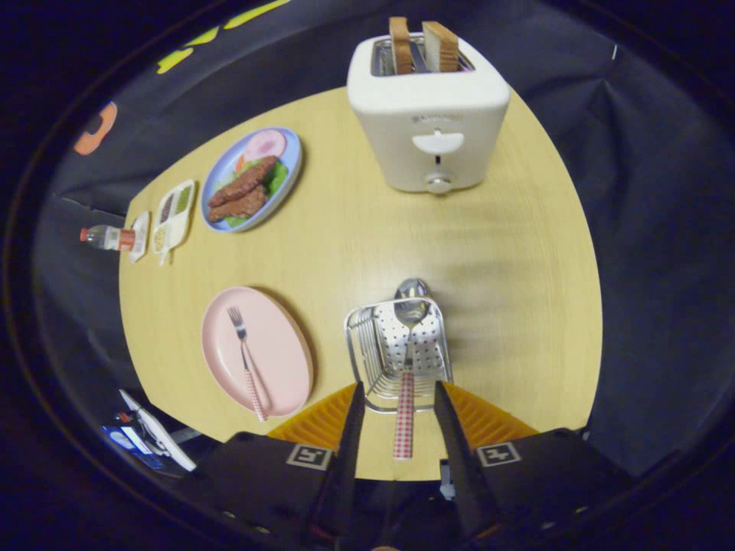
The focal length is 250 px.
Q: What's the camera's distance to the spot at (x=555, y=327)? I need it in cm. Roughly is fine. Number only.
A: 23
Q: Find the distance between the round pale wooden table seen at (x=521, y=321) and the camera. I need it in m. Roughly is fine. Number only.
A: 0.24
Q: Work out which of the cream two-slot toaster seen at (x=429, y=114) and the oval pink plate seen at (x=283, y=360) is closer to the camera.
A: cream two-slot toaster
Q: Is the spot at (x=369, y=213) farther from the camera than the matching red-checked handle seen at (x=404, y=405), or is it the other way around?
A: spot at (x=369, y=213)
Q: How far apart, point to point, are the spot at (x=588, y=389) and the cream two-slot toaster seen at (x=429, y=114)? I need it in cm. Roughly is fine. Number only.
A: 41
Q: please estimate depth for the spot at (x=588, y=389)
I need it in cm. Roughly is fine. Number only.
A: 20
